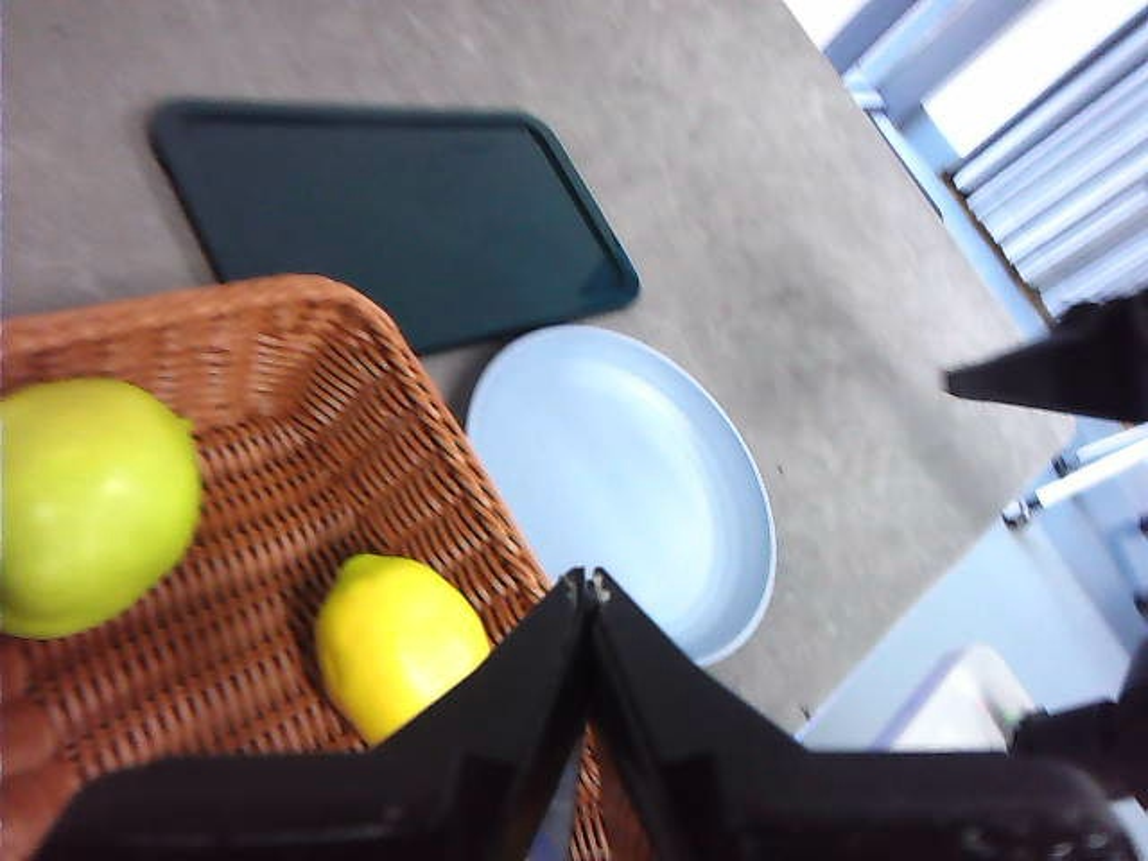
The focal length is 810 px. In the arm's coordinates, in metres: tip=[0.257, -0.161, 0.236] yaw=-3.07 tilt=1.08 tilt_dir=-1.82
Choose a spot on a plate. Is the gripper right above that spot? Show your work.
Plate: pixel (621, 487)
Spot straight below the gripper: (261, 836)
Offset right in the picture ≈ 0.157 m
Offset up in the picture ≈ 0.195 m
Picture right, in the arm's axes = (cos(yaw), sin(yaw)) = (cos(-3.07), sin(-3.07)) = (-0.997, -0.072)
Picture up, in the arm's axes = (-sin(yaw), cos(yaw)) = (0.072, -0.997)
Move = offset right * picture right + offset up * picture up = 0.157 * (-0.997, -0.072) + 0.195 * (0.072, -0.997) = (-0.142, -0.206) m
New position = tip + move = (0.257, -0.161) + (-0.142, -0.206) = (0.115, -0.367) m
Length of the move = sqrt((-0.142)^2 + (-0.206)^2) = 0.250 m
Lined up (within 0.02 m)? 0.250 >= 0.02, so no
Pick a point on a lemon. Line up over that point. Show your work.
Lemon: pixel (400, 641)
Spot straight below the gripper: (261, 836)
Offset right in the picture ≈ 0.021 m
Offset up in the picture ≈ 0.054 m
Picture right, in the arm's axes = (cos(yaw), sin(yaw)) = (cos(-3.07), sin(-3.07)) = (-0.997, -0.072)
Picture up, in the arm's axes = (-sin(yaw), cos(yaw)) = (0.072, -0.997)
Move = offset right * picture right + offset up * picture up = 0.021 * (-0.997, -0.072) + 0.054 * (0.072, -0.997) = (-0.017, -0.055) m
New position = tip + move = (0.257, -0.161) + (-0.017, -0.055) = (0.240, -0.216) m
Length of the move = sqrt((-0.017)^2 + (-0.055)^2) = 0.058 m
Already lined up (within 0.02 m)? 0.058 >= 0.02, so no
